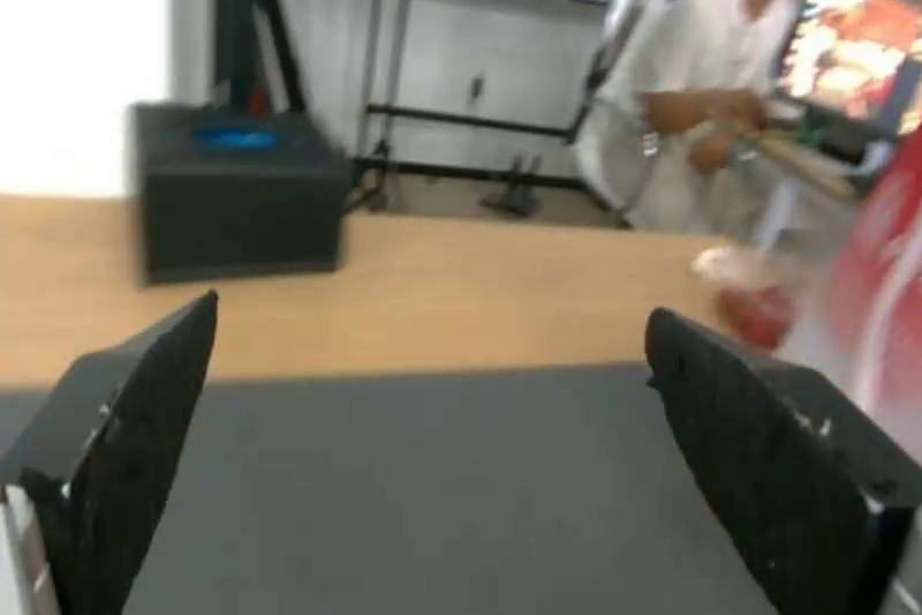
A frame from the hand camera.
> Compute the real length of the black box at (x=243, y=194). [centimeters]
19.6
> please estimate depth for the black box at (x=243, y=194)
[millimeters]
520
